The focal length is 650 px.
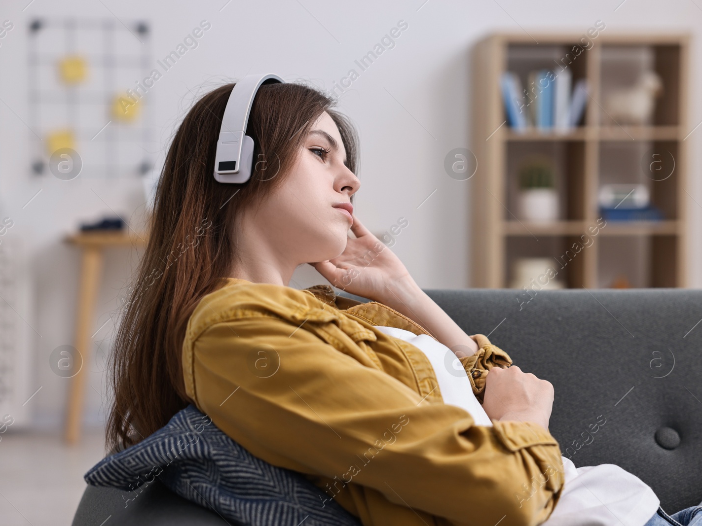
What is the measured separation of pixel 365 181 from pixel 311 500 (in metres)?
2.69

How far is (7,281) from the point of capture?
297cm

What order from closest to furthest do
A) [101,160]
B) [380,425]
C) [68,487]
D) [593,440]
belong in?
[380,425] < [593,440] < [68,487] < [101,160]

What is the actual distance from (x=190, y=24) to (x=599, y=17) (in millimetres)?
2100

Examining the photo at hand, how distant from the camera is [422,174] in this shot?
11.0 feet

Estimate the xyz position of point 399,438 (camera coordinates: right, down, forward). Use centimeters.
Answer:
(5, 19, 69)

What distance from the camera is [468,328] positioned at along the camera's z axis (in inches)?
48.3

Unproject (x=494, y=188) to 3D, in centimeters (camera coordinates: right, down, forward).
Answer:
(69, -36, 313)

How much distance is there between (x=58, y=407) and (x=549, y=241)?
2599 mm

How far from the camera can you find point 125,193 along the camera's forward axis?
3173 mm

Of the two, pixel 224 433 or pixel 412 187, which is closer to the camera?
pixel 224 433

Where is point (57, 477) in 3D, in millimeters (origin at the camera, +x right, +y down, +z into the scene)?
(-1073, 785, 2413)

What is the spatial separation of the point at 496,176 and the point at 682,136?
36.1 inches

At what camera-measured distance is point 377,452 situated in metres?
0.69

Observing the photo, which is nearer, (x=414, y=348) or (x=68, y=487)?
(x=414, y=348)

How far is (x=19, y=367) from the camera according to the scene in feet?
9.78

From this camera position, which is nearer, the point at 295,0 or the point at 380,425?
the point at 380,425

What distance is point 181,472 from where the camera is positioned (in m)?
0.76

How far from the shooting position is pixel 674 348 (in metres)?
1.19

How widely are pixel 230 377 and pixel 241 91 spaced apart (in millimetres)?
434

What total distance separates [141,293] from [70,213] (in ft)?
7.99

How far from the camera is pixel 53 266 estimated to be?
10.4ft

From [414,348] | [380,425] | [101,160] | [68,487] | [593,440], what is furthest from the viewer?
[101,160]
